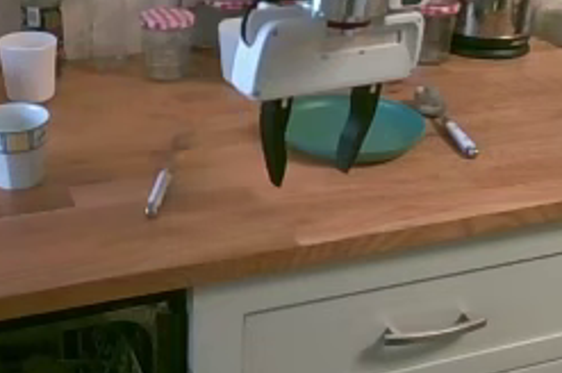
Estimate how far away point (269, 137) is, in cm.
85.6
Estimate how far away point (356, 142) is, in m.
0.899
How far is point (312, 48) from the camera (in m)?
0.816
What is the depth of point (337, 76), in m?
0.840
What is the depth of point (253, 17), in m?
0.784
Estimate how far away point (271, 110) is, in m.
0.834
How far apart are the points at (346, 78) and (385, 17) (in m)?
0.066
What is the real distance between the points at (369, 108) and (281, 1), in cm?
16.5
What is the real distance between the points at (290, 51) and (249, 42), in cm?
4.0
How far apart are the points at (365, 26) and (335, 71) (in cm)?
4.9
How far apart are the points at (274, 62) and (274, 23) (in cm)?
3.6
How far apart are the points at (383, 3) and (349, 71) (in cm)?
7.5
